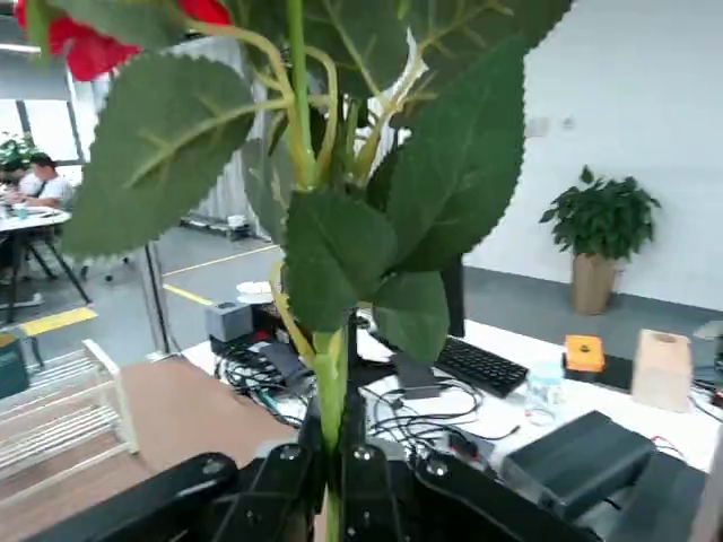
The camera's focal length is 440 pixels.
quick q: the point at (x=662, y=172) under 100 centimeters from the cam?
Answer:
no
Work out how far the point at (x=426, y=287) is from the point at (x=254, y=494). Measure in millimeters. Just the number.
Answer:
64
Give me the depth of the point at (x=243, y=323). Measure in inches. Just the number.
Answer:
47.4
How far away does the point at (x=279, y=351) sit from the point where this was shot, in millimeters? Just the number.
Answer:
1082
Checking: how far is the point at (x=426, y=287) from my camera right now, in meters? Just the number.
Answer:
0.117
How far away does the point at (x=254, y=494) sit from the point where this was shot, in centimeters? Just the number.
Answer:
8.7
